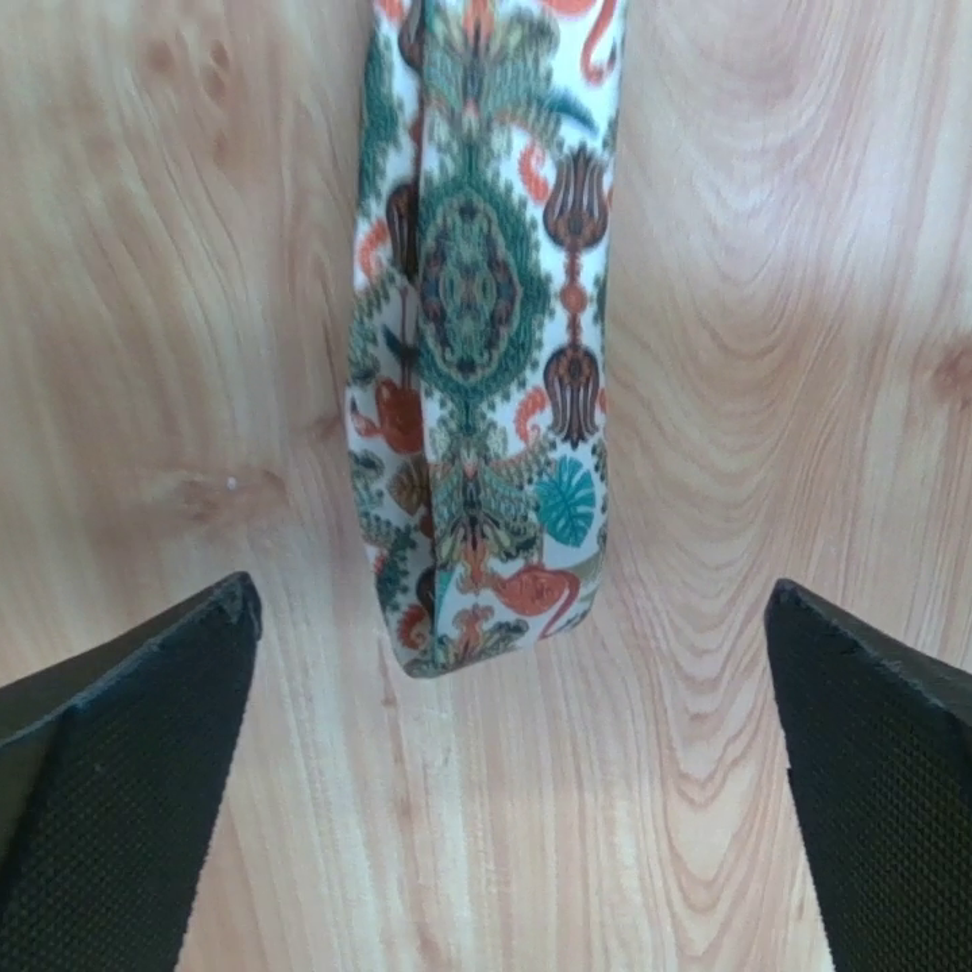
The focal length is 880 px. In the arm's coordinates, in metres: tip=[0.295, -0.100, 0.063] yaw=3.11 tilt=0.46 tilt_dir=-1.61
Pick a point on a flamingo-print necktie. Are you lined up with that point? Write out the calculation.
Flamingo-print necktie: at (489, 85)
Going straight down, the gripper lands at: (513, 562)
Gap right in the picture ≈ -0.005 m
Gap up in the picture ≈ 0.081 m
Picture right, in the arm's axes = (cos(yaw), sin(yaw)) = (cos(3.11), sin(3.11)) = (-1.000, 0.032)
Picture up, in the arm's axes = (-sin(yaw), cos(yaw)) = (-0.032, -1.000)
Move = gap right * picture right + gap up * picture up = -0.005 * (-1.000, 0.032) + 0.081 * (-0.032, -1.000) = (0.002, -0.081) m
New position = tip + move = (0.295, -0.100) + (0.002, -0.081) = (0.297, -0.181) m
Distance to move = sqrt(0.002^2 + (-0.081)^2) = 0.081 m
Lined up (within 0.02 m)? 0.081 >= 0.02, so no
